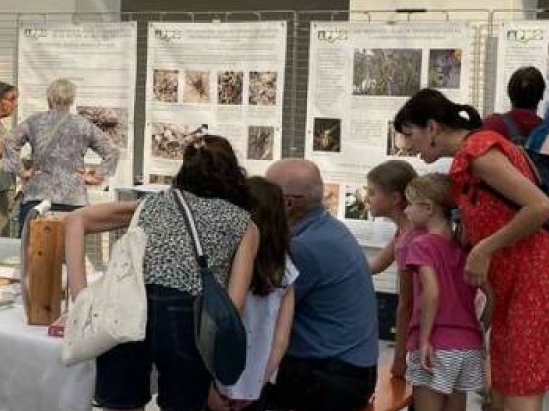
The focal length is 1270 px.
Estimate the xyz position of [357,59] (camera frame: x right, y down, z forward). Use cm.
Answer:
(43, -77, 682)

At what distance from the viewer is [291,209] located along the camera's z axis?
13.2 ft

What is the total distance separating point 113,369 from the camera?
3458mm

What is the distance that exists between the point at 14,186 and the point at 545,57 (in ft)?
11.7

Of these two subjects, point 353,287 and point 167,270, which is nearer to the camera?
point 167,270

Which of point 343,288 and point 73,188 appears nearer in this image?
point 343,288

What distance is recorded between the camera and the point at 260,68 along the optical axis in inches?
282

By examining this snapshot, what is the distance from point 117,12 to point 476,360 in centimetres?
530

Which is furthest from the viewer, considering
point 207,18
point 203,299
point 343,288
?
point 207,18

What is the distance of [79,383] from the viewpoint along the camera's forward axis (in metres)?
3.65

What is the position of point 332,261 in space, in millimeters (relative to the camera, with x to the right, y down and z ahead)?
(177, 172, 3989)

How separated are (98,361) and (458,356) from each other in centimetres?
115

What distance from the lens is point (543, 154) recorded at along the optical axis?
5.61m

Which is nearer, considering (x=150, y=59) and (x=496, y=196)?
(x=496, y=196)

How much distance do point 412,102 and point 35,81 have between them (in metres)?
4.50

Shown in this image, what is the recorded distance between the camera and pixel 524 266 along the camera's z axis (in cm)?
395

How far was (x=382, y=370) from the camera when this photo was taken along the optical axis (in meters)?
4.80

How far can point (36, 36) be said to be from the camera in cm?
803

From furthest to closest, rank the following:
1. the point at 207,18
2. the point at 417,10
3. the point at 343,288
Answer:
the point at 207,18
the point at 417,10
the point at 343,288

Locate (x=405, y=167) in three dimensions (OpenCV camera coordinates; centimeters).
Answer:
(42, -13, 428)

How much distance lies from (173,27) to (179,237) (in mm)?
4122

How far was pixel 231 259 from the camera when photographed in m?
3.51

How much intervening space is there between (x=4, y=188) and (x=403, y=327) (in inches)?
173
